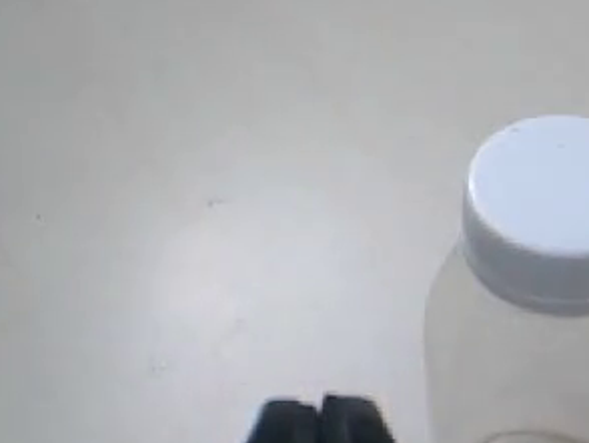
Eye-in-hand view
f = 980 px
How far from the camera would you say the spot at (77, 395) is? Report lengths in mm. Estimated at 364mm.
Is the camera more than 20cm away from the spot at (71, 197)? yes
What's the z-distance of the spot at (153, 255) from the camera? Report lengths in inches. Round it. It's roughly 16in from the lens.
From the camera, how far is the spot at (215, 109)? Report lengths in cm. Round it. About 45cm from the camera.
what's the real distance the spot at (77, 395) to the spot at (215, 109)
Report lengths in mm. roughly 153mm
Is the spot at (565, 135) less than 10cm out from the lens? no
